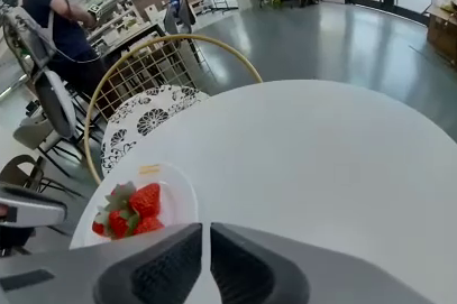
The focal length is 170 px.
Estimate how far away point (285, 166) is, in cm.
16.1
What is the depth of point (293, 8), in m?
2.635
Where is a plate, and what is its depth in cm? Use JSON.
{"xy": [179, 201], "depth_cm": 18.0}
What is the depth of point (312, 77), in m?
1.467
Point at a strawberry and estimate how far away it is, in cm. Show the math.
Pixel: (146, 201)
Edge pixels: (129, 200), (160, 200)
Size in pixels = 160 - 129 = 31 px
True size ≈ 3.0 cm
Depth = focal length × true size / size in pixels = 170 × 3.0 / 31 = 16.5 cm
